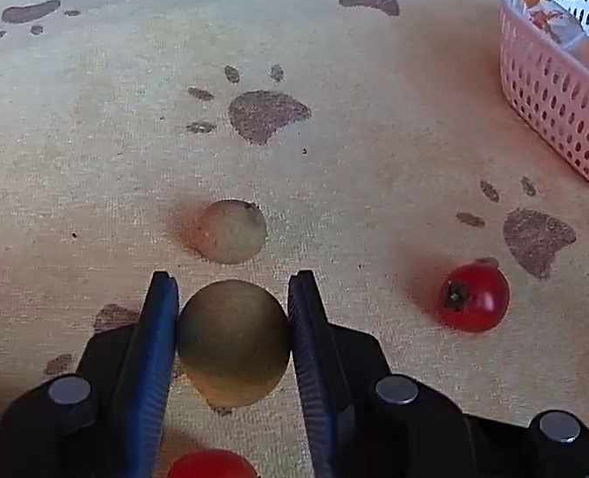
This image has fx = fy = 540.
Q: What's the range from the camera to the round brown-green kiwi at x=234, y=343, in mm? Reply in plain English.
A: The round brown-green kiwi at x=234, y=343 lies at roughly 117mm from the camera.
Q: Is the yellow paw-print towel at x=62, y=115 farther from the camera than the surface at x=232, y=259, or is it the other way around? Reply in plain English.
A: Of the yellow paw-print towel at x=62, y=115 and the surface at x=232, y=259, the more remote from the camera is the yellow paw-print towel at x=62, y=115.
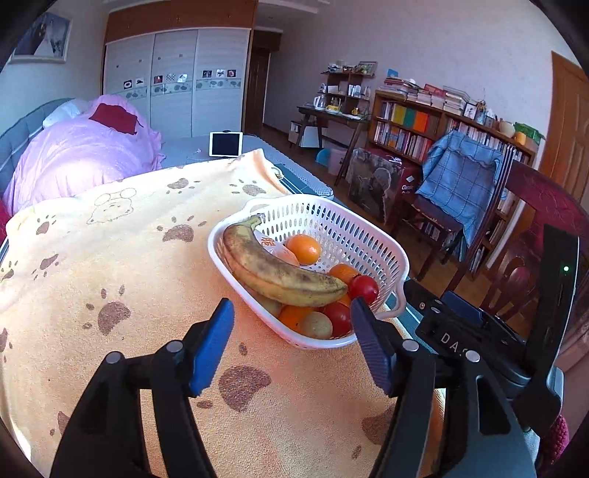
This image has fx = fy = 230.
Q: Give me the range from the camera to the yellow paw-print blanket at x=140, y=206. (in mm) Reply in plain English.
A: In this image, the depth of the yellow paw-print blanket at x=140, y=206 is roughly 329mm.
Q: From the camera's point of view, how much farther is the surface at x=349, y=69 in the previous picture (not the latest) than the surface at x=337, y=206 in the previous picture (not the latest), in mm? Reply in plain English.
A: Subtracting the depth of the surface at x=337, y=206 in the previous picture (not the latest) from that of the surface at x=349, y=69 in the previous picture (not the latest) gives 62mm.
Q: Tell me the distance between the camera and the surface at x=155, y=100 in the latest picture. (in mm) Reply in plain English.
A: The camera is separated from the surface at x=155, y=100 in the latest picture by 2476mm.
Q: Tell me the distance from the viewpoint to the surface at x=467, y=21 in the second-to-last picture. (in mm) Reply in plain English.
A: Relative to the camera, the surface at x=467, y=21 in the second-to-last picture sits at a depth of 366mm.
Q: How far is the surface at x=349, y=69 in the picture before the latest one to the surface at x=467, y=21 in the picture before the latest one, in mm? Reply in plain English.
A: distance from the surface at x=349, y=69 in the picture before the latest one to the surface at x=467, y=21 in the picture before the latest one is roughly 123mm
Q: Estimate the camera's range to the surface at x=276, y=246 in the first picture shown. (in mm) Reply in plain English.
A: The image puts the surface at x=276, y=246 in the first picture shown at a depth of 235mm.
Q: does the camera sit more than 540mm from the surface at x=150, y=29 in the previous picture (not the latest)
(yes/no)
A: No.
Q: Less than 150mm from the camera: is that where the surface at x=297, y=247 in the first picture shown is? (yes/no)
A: No.
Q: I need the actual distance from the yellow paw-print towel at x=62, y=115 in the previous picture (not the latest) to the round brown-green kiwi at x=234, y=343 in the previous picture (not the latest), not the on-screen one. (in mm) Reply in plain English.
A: The 3D distance between the yellow paw-print towel at x=62, y=115 in the previous picture (not the latest) and the round brown-green kiwi at x=234, y=343 in the previous picture (not the latest) comes to 198mm.
